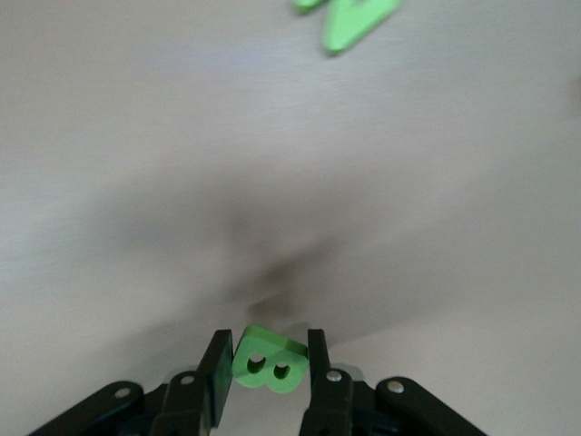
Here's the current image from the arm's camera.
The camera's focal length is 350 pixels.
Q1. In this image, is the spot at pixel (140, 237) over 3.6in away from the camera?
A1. Yes

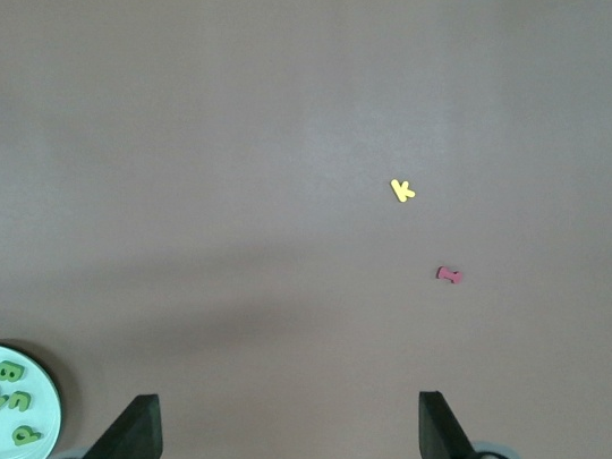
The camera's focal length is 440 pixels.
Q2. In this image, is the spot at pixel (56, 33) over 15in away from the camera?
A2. Yes

